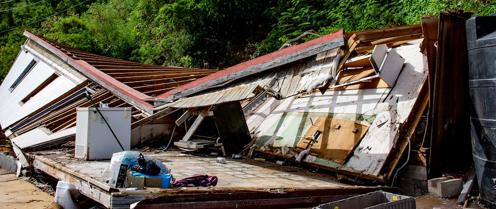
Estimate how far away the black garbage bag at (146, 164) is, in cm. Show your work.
Edge pixels: (136, 158), (160, 171)
True size ≈ 34.7 cm
Size in pixels = √((160 - 136)² + (171 - 158)²) = 27 px
Focal length ≈ 400 px
Distance = focal length × true size / size in pixels = 400 × 34.7 / 27 = 514.1 cm
